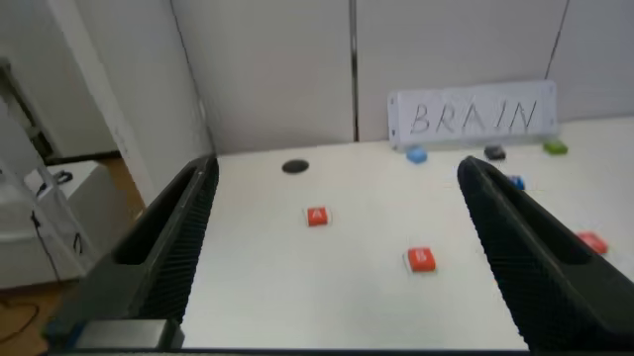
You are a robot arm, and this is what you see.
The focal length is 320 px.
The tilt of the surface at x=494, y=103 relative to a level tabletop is 59°.
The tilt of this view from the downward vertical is 56°.
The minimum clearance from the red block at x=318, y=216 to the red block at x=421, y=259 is 13.6 centimeters.
